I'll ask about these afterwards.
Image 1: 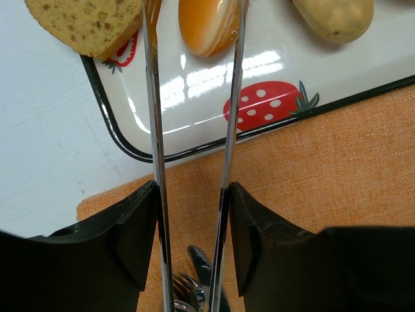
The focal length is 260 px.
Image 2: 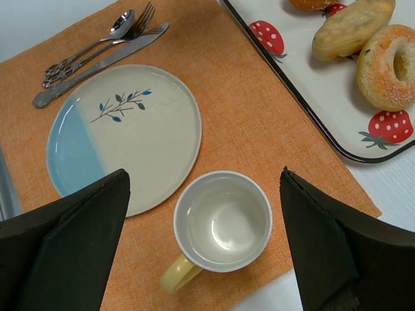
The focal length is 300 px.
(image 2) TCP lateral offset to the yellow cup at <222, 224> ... 1 cm to the right
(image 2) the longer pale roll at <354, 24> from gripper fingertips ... 31 cm
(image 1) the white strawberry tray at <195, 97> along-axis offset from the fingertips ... 10 cm
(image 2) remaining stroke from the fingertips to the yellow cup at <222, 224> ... 6 cm
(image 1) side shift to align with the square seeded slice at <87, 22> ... 8 cm to the left
